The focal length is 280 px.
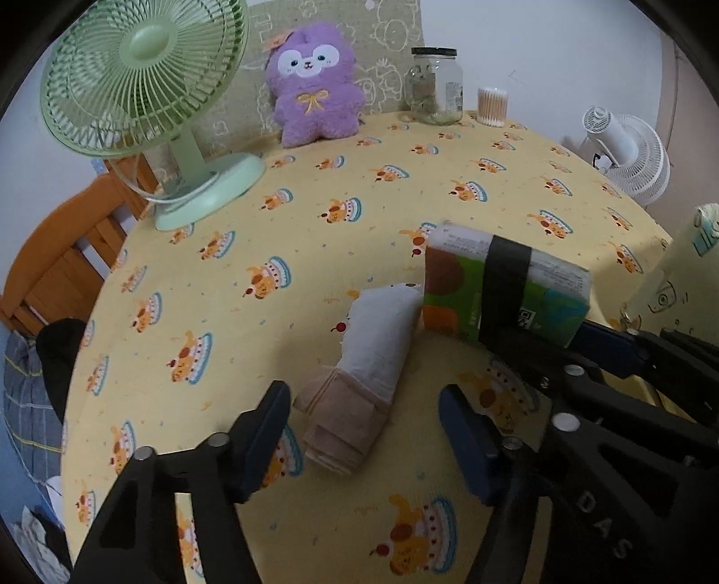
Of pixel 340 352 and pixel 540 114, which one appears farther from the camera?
pixel 540 114

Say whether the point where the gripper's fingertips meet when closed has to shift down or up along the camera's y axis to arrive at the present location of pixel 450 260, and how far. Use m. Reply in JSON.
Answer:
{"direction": "up", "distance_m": 0.056}

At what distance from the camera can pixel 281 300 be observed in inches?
6.67

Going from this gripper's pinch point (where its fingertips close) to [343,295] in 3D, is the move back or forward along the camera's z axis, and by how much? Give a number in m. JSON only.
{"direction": "forward", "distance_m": 0.036}

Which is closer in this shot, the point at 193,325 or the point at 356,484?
the point at 356,484

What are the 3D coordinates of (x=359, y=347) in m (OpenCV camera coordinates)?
(-0.001, 0.015, 0.124)

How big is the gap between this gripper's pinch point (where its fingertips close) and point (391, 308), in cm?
4.0

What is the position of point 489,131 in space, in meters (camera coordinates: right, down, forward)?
(0.200, -0.290, 0.335)

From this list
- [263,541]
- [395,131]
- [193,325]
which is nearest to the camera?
[263,541]

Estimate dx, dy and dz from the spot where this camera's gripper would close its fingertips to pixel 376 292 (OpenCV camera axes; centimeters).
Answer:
(0.7, -4.6, 1.4)

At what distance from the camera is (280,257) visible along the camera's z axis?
0.641ft

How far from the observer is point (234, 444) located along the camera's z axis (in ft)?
0.238

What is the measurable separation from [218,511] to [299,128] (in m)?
0.422

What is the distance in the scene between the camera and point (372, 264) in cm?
17.8

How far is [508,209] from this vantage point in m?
0.203

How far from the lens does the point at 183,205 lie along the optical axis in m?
0.258

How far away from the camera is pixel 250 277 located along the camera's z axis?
18.7 centimetres

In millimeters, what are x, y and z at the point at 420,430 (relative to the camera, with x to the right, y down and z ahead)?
(26, 52, 115)

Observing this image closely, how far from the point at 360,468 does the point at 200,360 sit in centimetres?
11.5

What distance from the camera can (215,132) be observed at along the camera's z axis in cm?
36.6

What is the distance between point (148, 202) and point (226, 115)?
0.720ft

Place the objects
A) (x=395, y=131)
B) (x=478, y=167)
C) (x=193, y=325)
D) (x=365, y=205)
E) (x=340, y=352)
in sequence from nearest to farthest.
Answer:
1. (x=340, y=352)
2. (x=193, y=325)
3. (x=365, y=205)
4. (x=478, y=167)
5. (x=395, y=131)

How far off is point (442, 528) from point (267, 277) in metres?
0.181

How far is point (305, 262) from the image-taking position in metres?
0.188

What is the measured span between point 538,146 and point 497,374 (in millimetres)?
387

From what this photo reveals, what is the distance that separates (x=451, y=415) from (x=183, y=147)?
0.375 metres

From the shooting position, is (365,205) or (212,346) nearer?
(212,346)
